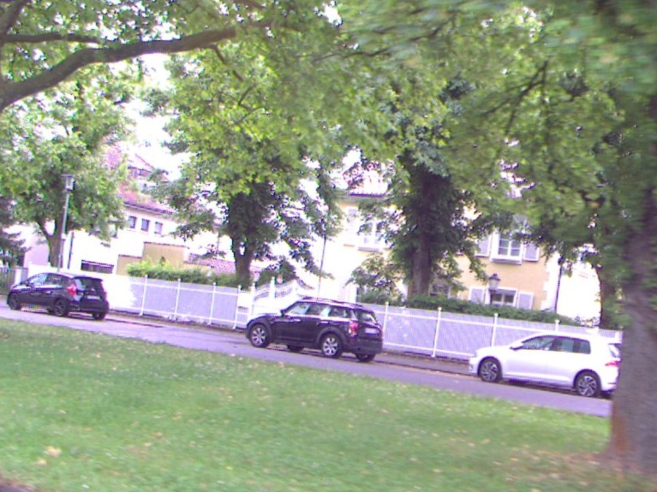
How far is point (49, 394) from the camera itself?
1111 centimetres

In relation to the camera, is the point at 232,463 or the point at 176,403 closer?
the point at 232,463

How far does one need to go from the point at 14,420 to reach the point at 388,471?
4.07 m

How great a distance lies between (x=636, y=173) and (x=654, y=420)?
2.18 m

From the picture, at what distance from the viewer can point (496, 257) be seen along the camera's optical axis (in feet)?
122

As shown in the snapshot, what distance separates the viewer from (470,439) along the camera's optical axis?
29.1 ft

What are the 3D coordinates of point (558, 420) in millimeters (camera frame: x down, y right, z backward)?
(2480, 3411, -12063)

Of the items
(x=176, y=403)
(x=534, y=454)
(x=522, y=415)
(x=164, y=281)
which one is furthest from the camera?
(x=164, y=281)

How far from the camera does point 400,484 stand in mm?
6871

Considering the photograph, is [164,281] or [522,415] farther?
[164,281]

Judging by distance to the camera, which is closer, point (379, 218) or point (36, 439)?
point (36, 439)

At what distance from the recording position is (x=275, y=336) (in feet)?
81.5

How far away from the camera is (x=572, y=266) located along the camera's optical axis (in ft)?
97.6

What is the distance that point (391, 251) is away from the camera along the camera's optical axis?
110 feet

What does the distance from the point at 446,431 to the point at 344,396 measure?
2884 mm

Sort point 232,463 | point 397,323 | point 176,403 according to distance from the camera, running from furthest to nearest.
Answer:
point 397,323 > point 176,403 > point 232,463

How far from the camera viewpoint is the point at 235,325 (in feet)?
110

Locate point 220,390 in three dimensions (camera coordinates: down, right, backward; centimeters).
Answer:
(197, -148, -1221)

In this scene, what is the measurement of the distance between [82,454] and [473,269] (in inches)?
1008

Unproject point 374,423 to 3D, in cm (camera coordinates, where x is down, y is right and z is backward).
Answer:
(198, 54, -974)

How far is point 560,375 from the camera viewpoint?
19.5 metres

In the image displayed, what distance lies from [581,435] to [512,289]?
26352mm

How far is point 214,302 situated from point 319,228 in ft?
17.6
